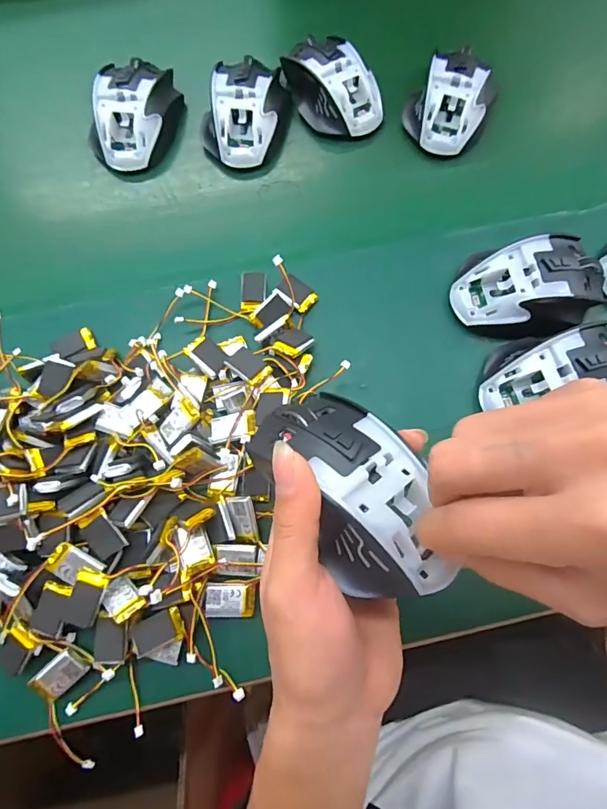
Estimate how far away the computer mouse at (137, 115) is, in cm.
41.0
